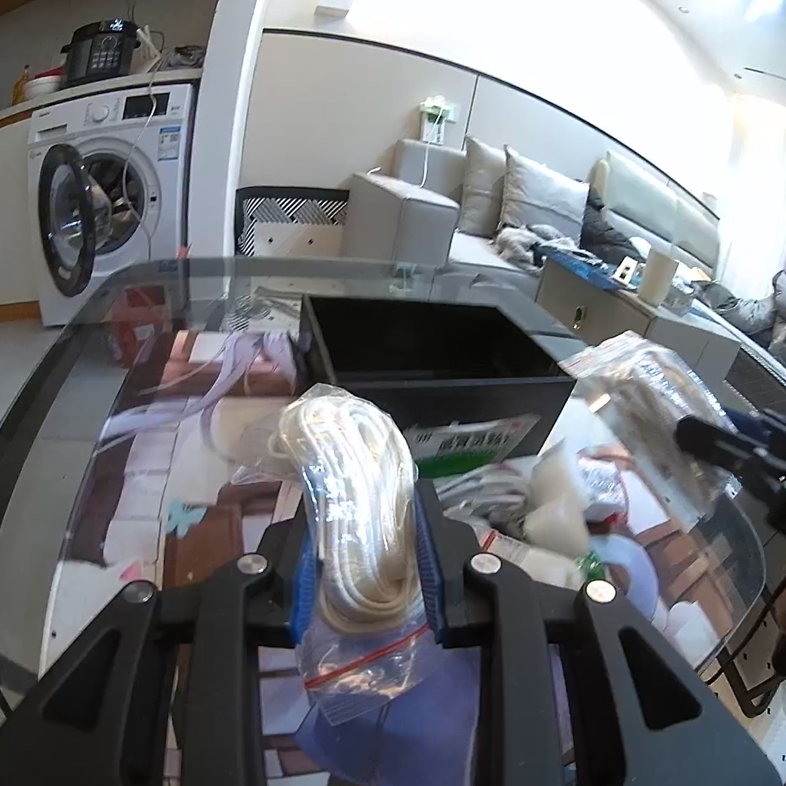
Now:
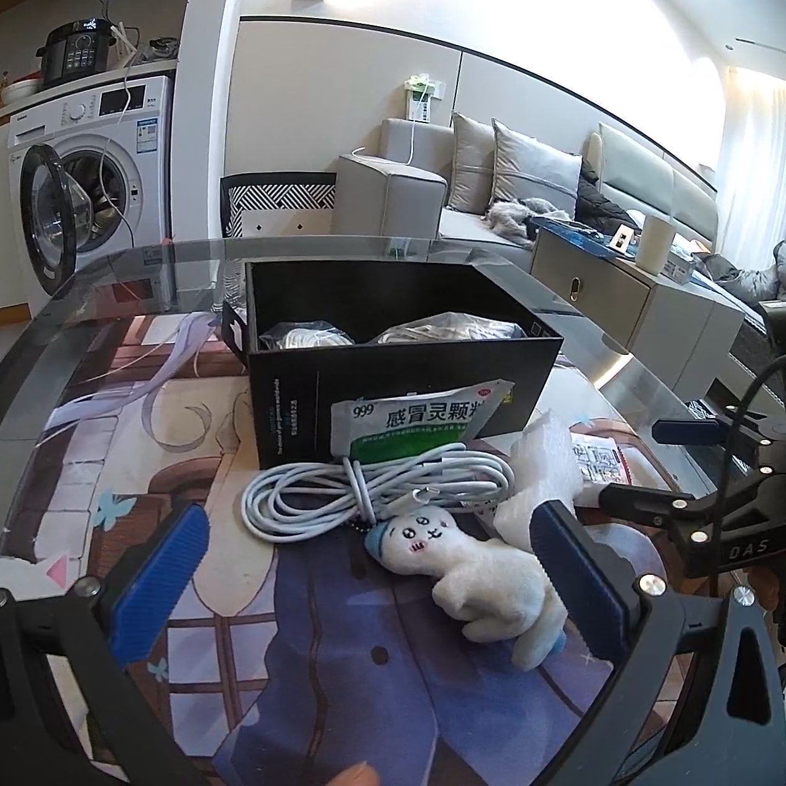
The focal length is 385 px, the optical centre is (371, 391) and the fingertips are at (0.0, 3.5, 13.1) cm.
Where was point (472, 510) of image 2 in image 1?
[501, 519]
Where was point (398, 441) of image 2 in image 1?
[445, 462]
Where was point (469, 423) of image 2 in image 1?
[501, 448]
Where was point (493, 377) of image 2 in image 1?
[523, 412]
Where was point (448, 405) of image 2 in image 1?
[487, 435]
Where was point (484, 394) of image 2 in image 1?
[516, 426]
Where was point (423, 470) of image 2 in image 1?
[468, 486]
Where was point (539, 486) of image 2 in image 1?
[560, 500]
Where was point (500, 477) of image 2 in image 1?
[528, 492]
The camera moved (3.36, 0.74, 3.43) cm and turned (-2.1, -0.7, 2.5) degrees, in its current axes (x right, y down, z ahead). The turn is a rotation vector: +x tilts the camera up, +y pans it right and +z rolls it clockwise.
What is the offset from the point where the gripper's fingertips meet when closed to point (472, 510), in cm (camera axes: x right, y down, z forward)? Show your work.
Same point in image 1: (501, 519)
Lens distortion: too large to triangulate
Depth ≈ 16.6 cm
Right of the camera ≈ 4.6 cm
Down from the camera ≈ 5.4 cm
From the fingertips = (right, down, depth) - fingertips = (4.6, 5.4, 16.6) - (0.0, 3.5, 13.1) = (4.6, 1.9, 3.5) cm
Between the fingers? no
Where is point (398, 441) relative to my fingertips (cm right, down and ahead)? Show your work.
Same point in image 1: (445, 462)
Lens distortion: small
With the camera's turn undone = (445, 462) rotated by (2.1, 0.7, -2.5) degrees = (452, 444)
Disparity in x = 452 - 398 = 54 px
Pixels from centre = 452 - 371 = 81 px
Depth = (focal length × move right - pixels from centre × move ahead) / disparity = (385 × 3.36 - 81 × 3.43) / 54 = (1293.6 - 277.83) / 54 = 1015.77 / 54 = 18.8 cm
Right of the camera = (x - centre x) × depth / focal length = (398 - 371) × 18.8 / 385 = 1.3 cm
Down from the camera = (y - centre y) × depth / focal length = (441 - 391) × 18.8 / 385 = 2.4 cm
From the fingertips = (right, down, depth) - fingertips = (1.3, 2.4, 18.8) - (0.0, 3.5, 13.1) = (1.3, -1.1, 5.7) cm
Between the fingers? no
